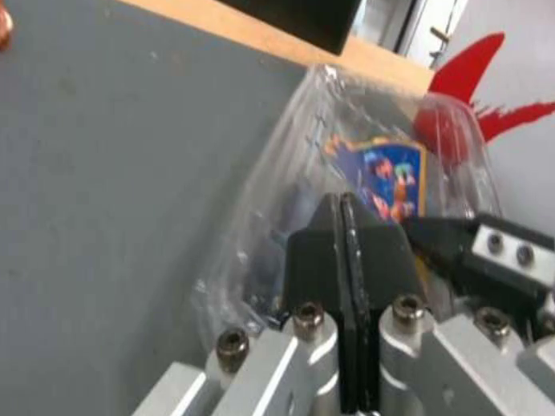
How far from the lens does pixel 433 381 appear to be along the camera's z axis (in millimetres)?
84

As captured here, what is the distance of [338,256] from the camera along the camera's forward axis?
0.390ft

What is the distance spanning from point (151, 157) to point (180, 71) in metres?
0.094

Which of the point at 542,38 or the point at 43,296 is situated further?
the point at 542,38

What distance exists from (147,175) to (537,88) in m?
0.263

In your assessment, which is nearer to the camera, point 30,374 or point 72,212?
point 30,374

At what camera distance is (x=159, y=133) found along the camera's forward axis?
19.8 cm

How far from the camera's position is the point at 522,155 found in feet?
0.893

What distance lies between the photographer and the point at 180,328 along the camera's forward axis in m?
0.124

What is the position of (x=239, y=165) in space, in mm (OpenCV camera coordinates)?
(-20, -17, 206)

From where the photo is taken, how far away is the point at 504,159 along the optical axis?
0.937ft

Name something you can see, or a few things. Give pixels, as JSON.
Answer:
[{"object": "container", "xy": [299, 153]}]

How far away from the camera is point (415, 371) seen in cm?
8.9

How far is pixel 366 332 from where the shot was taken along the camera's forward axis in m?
0.102

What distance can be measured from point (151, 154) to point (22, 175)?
5.2 cm

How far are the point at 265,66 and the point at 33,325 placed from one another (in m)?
0.266

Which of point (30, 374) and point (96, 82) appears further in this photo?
point (96, 82)

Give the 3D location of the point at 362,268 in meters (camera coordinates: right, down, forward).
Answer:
(0.025, 0.013, 0.114)
